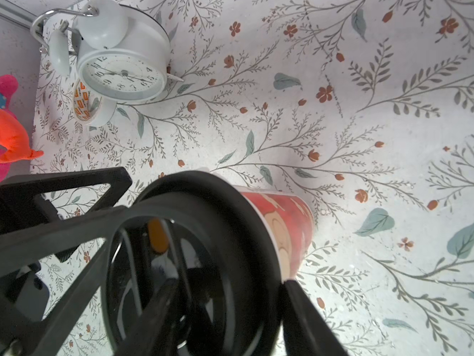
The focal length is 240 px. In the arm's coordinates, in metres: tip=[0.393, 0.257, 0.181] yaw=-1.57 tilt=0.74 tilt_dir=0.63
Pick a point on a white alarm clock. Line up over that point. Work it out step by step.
White alarm clock: pixel (120, 41)
Going straight down, the gripper lands at: (232, 294)
Offset right in the picture ≈ -0.170 m
Offset up in the picture ≈ 0.181 m
Picture right, in the arm's axes = (cos(yaw), sin(yaw)) = (cos(-1.57), sin(-1.57)) = (0.001, -1.000)
Picture up, in the arm's axes = (-sin(yaw), cos(yaw)) = (1.000, 0.001)
Move = offset right × picture right + offset up × picture up = -0.170 × (0.001, -1.000) + 0.181 × (1.000, 0.001) = (0.181, 0.170) m
New position = tip + move = (0.393, 0.257) + (0.181, 0.170) = (0.574, 0.427) m
Distance to move = √(0.181² + 0.170²) = 0.248 m
Lined up already (within 0.02 m)? 0.248 ≥ 0.02, so no
